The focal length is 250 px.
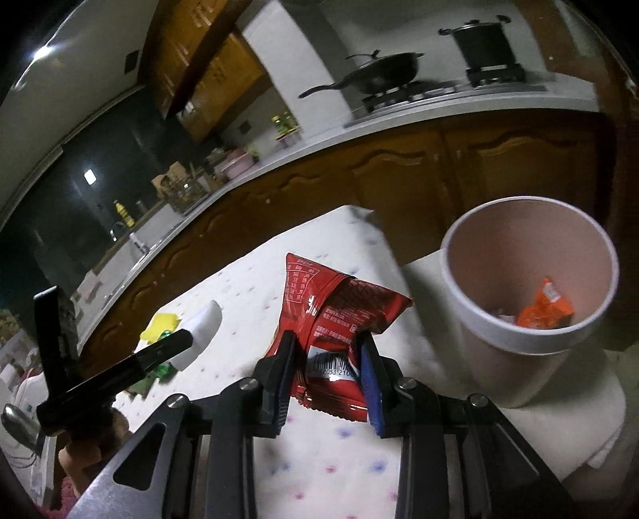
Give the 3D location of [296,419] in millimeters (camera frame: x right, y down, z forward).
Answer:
(-25, 135, 198)

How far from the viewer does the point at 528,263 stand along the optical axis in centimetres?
26.0

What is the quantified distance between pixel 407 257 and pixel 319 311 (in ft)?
3.066

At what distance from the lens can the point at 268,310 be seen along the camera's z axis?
357 millimetres

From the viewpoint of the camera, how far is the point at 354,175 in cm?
83.8

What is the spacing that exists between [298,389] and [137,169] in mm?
2318

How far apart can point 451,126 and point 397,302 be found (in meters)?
0.630

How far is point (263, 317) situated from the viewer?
0.348m

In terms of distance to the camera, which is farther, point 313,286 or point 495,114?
point 495,114

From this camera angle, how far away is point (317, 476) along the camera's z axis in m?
0.146

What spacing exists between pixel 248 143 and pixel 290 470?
2.183m

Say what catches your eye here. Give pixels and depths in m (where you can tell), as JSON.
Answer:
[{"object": "red snack packet", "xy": [340, 315], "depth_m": 0.115}, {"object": "orange wrapper", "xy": [545, 309]}]

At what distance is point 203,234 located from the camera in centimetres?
142.0

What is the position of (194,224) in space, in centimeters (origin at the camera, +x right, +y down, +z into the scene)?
(-82.5, -31.0, 138.6)

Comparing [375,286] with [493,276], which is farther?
[493,276]

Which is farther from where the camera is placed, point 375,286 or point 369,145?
point 369,145

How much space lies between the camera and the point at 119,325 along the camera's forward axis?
1.070 m

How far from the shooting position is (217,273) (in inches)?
23.28
